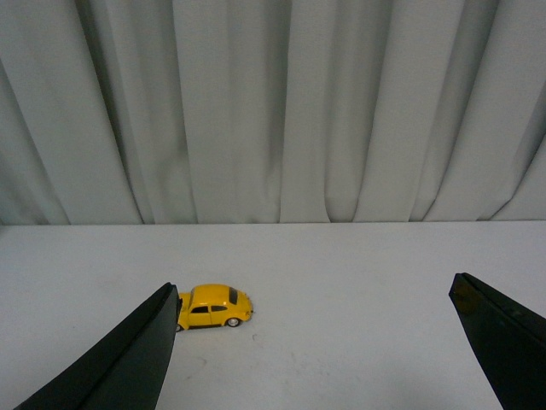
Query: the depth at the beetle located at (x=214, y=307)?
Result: Around 39.9 centimeters.
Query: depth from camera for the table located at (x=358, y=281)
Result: Around 48.1 centimeters.
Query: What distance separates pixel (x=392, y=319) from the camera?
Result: Around 42.2 centimeters.
